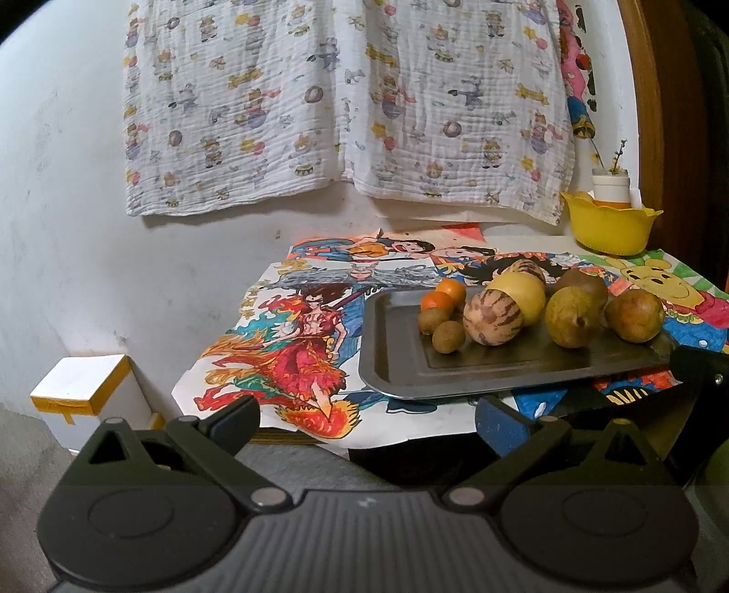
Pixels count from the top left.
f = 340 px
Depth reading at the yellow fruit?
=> 287 millimetres.
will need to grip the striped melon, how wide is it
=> 49 millimetres.
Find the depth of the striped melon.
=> 263 millimetres.
